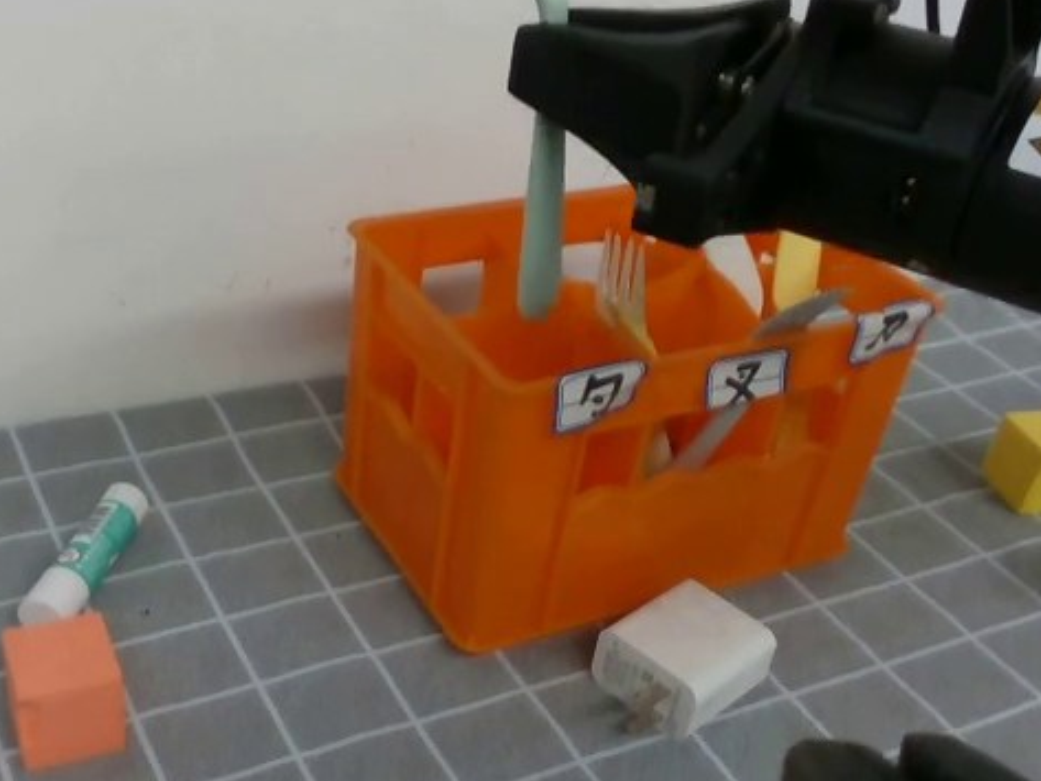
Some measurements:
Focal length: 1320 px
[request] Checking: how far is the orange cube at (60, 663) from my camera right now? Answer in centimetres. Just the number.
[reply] 46.9
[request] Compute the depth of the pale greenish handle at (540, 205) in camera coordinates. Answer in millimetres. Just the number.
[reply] 444
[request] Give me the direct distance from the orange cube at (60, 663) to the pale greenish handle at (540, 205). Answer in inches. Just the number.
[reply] 9.0
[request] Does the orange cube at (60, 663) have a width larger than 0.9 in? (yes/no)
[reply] yes
